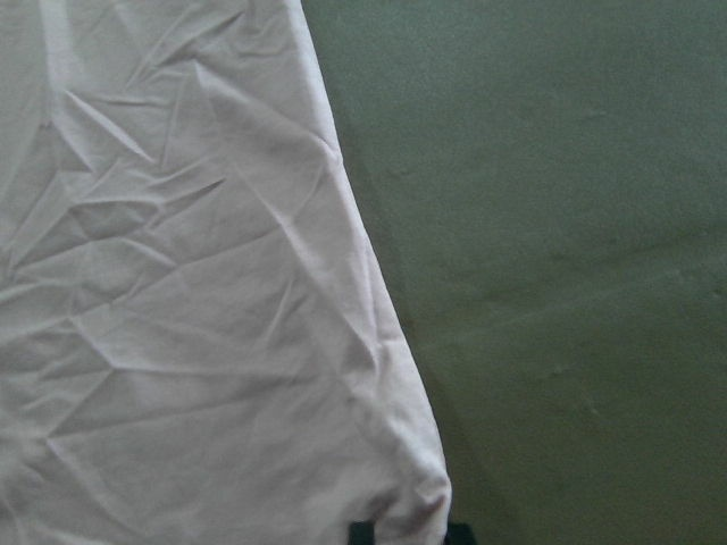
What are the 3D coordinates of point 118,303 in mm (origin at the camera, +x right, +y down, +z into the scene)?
(-89, 12, 189)

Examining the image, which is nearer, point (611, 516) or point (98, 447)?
point (611, 516)

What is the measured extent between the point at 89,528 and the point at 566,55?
9.13 inches

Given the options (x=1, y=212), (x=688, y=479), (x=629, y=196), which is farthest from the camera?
(x=1, y=212)

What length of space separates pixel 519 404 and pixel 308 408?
67mm

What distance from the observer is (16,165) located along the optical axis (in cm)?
21.0

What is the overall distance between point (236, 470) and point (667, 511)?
0.129m

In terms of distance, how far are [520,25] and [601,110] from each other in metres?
0.046

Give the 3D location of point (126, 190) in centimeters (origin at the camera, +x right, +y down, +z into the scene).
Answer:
(-9.1, -3.1, 20.0)

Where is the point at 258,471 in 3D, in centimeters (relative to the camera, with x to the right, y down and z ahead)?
(-3.4, 6.4, 16.7)

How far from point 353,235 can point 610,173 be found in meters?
0.090

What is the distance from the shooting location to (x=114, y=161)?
20.5cm

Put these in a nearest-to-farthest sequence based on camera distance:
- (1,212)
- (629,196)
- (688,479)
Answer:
(688,479), (629,196), (1,212)

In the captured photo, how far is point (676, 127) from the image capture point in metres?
0.179

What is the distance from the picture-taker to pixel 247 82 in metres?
0.206

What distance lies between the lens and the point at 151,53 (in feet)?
0.709

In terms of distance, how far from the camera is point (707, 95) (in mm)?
181

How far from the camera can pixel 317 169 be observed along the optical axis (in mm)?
190

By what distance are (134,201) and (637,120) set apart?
0.605ft

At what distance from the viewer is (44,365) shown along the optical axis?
0.613 ft

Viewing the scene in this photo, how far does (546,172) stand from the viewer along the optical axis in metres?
0.182

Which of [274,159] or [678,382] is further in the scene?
[274,159]
